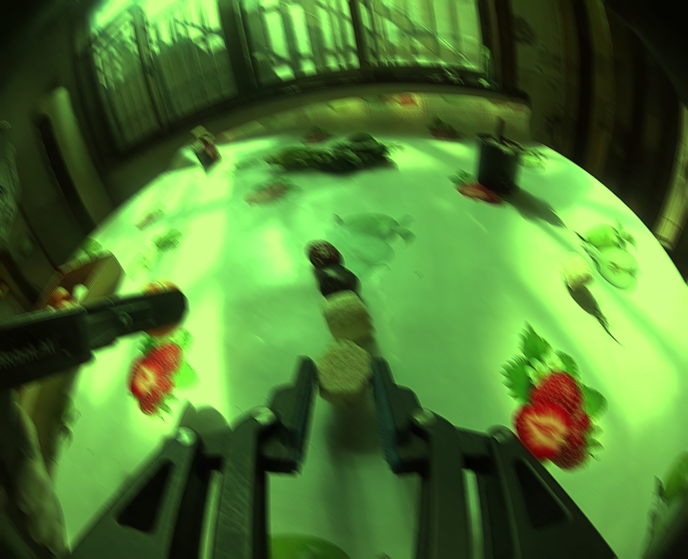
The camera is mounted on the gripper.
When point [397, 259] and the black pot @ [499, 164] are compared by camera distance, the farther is the black pot @ [499, 164].
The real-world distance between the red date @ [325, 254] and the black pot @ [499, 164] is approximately 23 cm.
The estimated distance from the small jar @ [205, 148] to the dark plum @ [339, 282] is 59 cm.
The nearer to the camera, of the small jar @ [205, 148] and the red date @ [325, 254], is the red date.
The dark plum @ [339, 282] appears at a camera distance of 16 cm.
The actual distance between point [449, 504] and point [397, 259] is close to 17 cm.
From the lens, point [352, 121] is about 48 cm away.
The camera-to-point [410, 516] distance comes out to 8 cm.
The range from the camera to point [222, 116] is 102 cm.
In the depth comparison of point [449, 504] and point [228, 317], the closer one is point [449, 504].
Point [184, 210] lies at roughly 35 cm from the camera.
